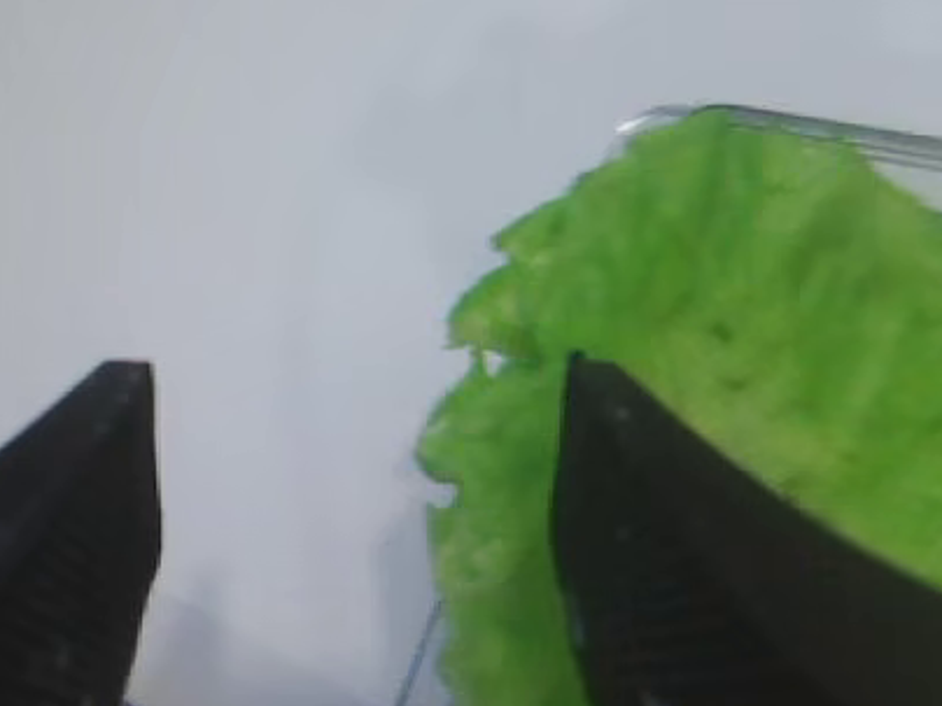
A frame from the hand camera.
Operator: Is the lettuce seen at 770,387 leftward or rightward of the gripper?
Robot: right
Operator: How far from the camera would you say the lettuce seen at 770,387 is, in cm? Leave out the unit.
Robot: 18.0
